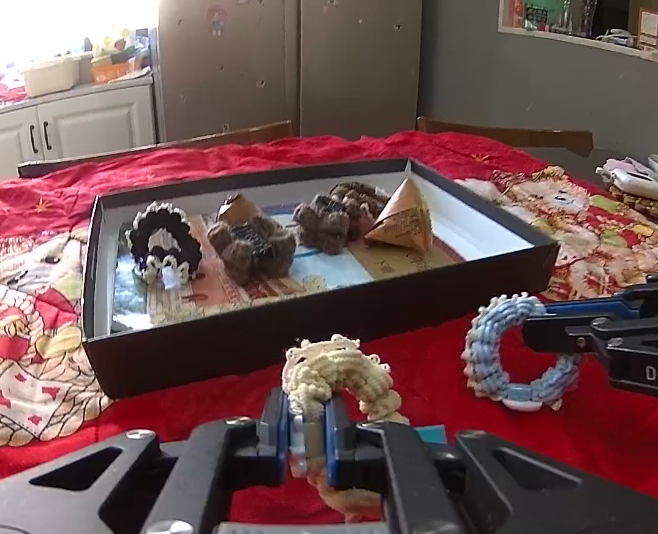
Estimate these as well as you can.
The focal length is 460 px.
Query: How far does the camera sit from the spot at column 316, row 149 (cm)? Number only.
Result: 61.9
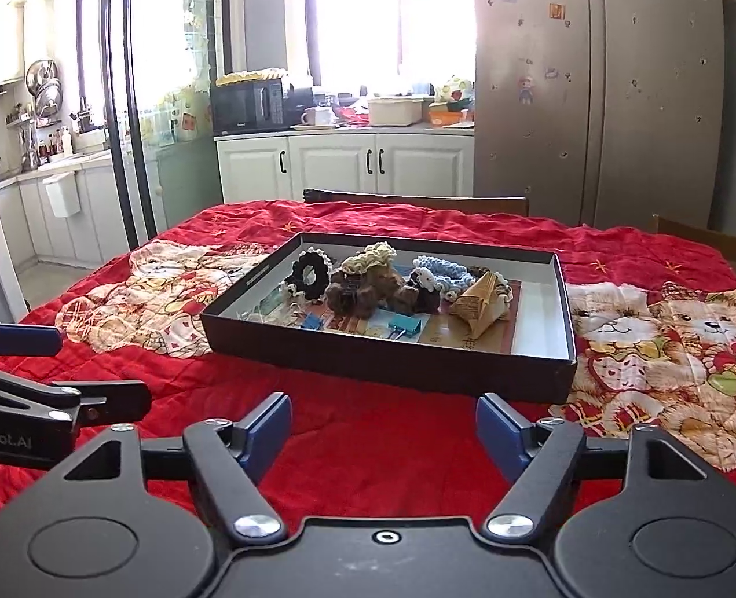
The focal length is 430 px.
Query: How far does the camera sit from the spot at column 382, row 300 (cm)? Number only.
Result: 44.0
